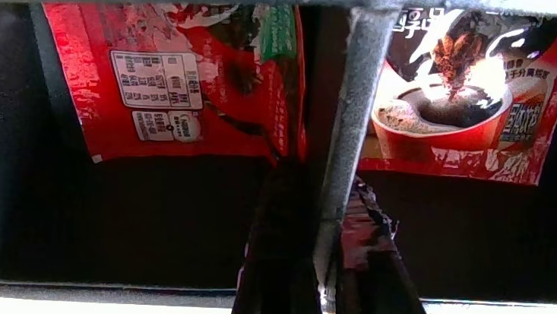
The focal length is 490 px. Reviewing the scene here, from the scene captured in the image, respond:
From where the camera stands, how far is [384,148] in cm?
21.5

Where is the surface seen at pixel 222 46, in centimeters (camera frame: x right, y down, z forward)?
(-2.1, -4.0, 18.2)

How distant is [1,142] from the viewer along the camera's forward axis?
0.566 feet

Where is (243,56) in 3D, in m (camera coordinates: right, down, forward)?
(-0.013, -0.036, 0.182)

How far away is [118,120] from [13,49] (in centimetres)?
4.7

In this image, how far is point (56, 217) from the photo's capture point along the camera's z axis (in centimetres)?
18.6

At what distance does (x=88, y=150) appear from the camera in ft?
0.693

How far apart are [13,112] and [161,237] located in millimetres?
71

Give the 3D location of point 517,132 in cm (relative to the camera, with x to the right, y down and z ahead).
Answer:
(10.1, -1.0, 21.1)

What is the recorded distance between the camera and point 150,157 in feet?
0.700

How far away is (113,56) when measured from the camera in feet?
0.624

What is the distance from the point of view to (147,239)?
0.179 metres

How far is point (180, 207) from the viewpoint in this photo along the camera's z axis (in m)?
0.192

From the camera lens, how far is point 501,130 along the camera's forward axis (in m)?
0.211

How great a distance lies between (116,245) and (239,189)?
0.172ft

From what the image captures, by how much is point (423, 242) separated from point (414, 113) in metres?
0.054

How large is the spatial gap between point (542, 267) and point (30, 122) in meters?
0.202

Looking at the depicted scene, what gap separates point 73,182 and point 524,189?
0.195 m
